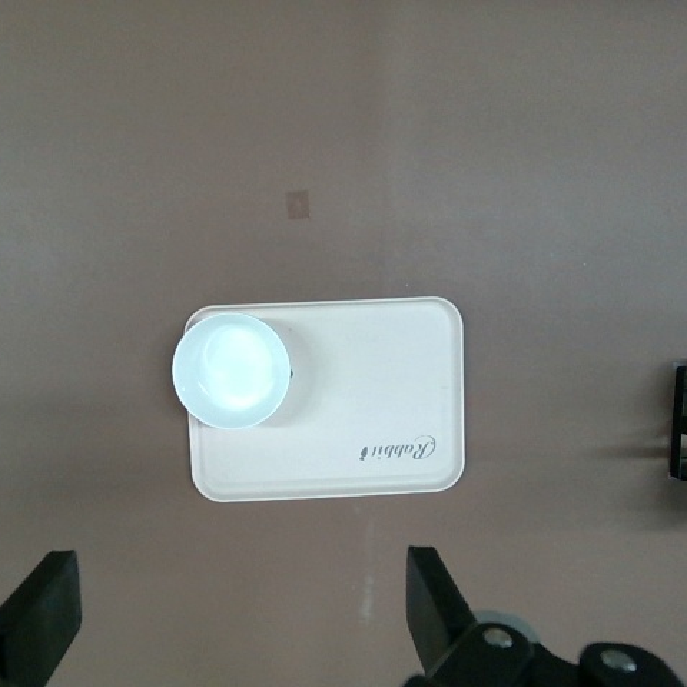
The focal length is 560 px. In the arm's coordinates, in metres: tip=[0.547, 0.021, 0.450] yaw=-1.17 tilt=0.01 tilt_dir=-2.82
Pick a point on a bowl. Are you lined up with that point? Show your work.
Bowl: pixel (229, 368)
Spot straight below the gripper: (272, 367)
Gap right in the picture ≈ -0.045 m
Gap up in the picture ≈ -0.001 m
Picture right, in the arm's axes = (cos(yaw), sin(yaw)) = (cos(-1.17), sin(-1.17)) = (0.390, -0.921)
Picture up, in the arm's axes = (-sin(yaw), cos(yaw)) = (0.921, 0.390)
Move = gap right * picture right + gap up * picture up = -0.045 * (0.390, -0.921) + (-0.001) * (0.921, 0.390) = (-0.018, 0.041) m
Goal = tip + move = (0.547, 0.021) + (-0.018, 0.041) = (0.529, 0.062) m
Distance to move = sqrt((-0.018)^2 + 0.041^2) = 0.045 m
Lined up (within 0.02 m)? 0.045 >= 0.02, so no
